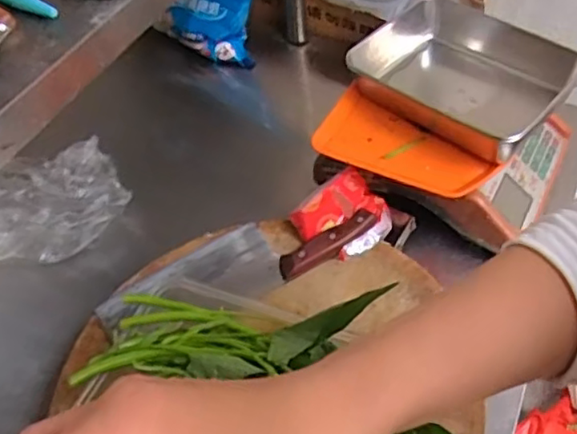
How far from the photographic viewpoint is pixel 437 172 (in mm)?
711

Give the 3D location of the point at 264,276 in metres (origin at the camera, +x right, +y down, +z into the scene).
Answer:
(-0.023, 0.066, 0.718)

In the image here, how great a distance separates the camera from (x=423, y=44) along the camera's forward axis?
838 millimetres

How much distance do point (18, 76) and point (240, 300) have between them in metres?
0.283

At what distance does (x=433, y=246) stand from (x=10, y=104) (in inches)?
19.19

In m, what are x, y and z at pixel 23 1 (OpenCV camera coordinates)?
(-0.240, -0.202, 0.631)

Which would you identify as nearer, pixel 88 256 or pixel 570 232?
pixel 570 232

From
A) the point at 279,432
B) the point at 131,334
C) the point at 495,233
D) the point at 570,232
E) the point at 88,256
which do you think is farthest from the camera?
the point at 88,256

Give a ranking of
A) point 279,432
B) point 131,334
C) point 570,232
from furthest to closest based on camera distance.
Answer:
point 131,334
point 570,232
point 279,432

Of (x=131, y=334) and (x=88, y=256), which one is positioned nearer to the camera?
(x=131, y=334)

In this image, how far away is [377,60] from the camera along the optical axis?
0.824 meters

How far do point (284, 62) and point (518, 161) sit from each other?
17.77 inches

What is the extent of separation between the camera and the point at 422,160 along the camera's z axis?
718 millimetres

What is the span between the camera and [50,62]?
614 millimetres

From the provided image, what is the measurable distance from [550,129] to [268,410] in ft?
2.309

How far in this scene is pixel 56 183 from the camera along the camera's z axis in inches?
32.80

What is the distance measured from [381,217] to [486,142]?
15.4cm

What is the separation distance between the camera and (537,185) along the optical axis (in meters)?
0.776

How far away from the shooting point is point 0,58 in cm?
61.8

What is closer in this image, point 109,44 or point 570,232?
point 570,232

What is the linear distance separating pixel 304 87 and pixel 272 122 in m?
0.121

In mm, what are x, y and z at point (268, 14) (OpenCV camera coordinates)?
(-29, -357, 1112)

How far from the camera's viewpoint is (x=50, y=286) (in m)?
0.868
